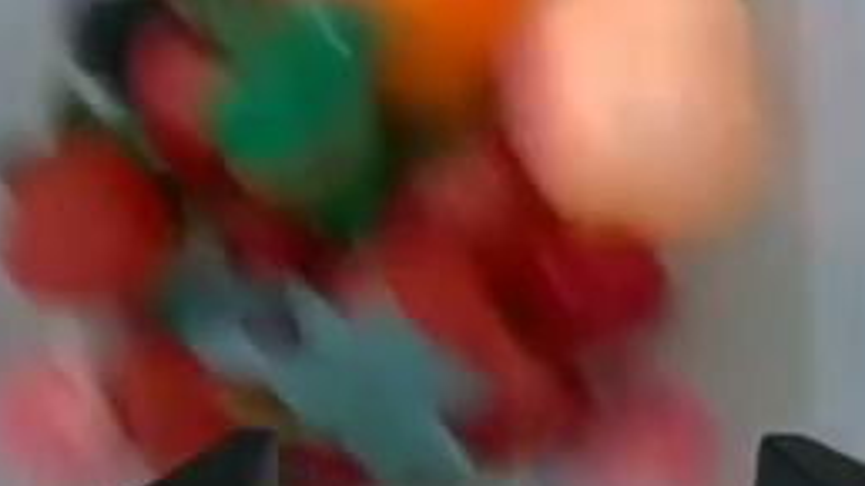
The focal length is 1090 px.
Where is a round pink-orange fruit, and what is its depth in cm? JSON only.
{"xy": [642, 85], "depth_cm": 16.9}
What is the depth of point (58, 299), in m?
0.176
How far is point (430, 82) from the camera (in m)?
0.174
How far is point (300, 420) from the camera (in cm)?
17.2
